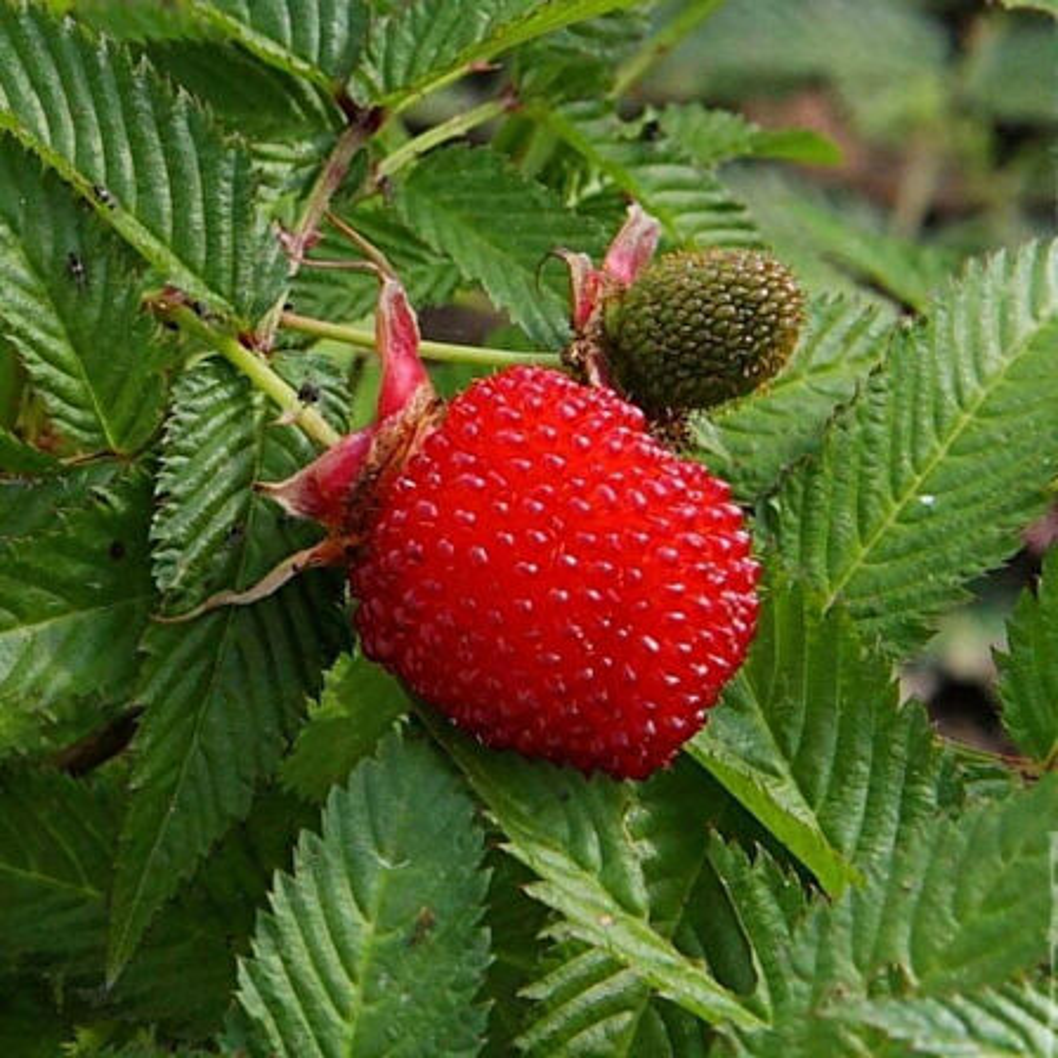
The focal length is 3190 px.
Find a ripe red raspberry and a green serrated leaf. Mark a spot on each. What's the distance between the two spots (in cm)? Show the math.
Ripe red raspberry: at (558, 577), depth ≈ 18.5 cm
Green serrated leaf: at (209, 738), depth ≈ 19.1 cm
Gap in the image plane ≈ 2.3 cm
Depth gap = 19.1 - 18.5 = 0.6 cm
Straight-line distance = √(gap in the image plane² + depth gap²) = √(2.3² + 0.6²) = 2.4 cm
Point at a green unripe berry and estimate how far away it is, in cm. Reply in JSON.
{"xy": [702, 329], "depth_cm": 19.8}
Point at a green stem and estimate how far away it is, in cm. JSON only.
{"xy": [426, 345], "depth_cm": 20.0}
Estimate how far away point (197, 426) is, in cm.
19.3
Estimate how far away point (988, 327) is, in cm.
22.0
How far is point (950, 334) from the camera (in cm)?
21.9
